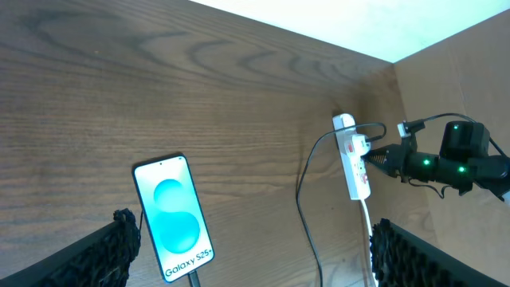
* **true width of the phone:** 0.073 m.
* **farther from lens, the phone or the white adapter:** The white adapter.
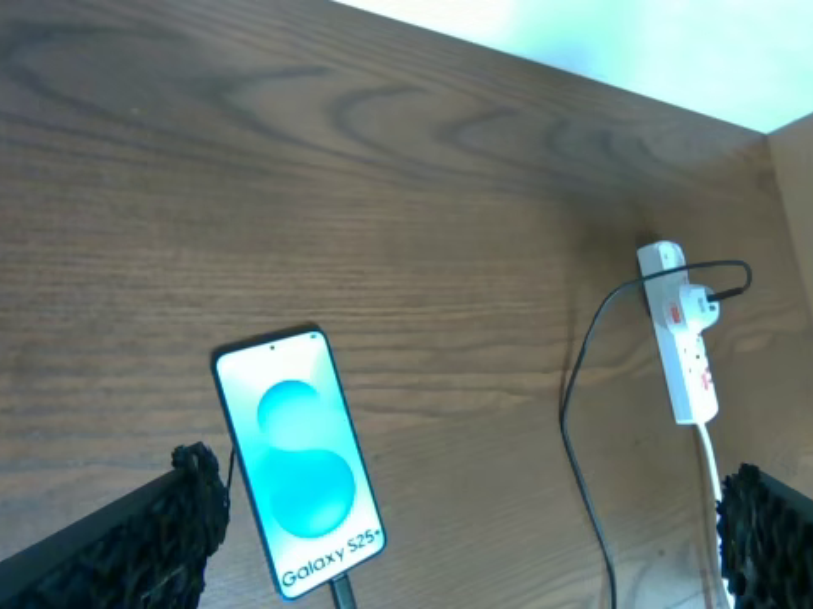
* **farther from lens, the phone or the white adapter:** The white adapter.
